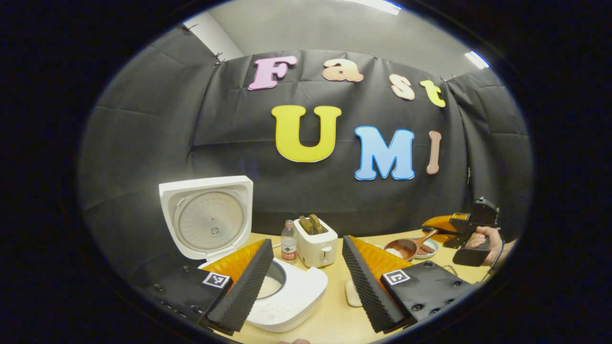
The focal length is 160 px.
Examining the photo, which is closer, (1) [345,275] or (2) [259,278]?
(2) [259,278]

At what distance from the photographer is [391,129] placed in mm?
731

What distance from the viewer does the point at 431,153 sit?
2.359ft

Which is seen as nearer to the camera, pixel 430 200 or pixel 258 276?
pixel 258 276

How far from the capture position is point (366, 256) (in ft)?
0.320

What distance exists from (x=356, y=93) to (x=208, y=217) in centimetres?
94.4

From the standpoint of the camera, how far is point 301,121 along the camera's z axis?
0.755 meters

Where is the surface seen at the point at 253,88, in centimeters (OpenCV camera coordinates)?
(-30.9, -59.6, 73.9)

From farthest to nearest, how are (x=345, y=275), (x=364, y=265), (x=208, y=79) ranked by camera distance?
(x=208, y=79) → (x=345, y=275) → (x=364, y=265)

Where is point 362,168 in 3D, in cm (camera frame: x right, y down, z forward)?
(30.8, -4.2, 76.6)

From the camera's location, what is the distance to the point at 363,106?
72.9 centimetres

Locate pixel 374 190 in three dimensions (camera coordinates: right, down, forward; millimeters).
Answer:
(383, 96, 774)

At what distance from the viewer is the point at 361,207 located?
0.788m

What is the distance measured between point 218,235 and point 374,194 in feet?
2.508

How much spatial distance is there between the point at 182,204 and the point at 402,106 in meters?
1.126

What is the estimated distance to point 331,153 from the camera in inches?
30.17

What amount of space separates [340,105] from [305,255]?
0.855 m

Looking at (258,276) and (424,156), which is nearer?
(258,276)

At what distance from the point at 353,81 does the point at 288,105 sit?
1.418 feet

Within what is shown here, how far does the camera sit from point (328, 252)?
0.530 meters

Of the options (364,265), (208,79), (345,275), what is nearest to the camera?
(364,265)

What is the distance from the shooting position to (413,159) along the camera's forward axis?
738 millimetres

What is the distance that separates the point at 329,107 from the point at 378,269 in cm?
82.0
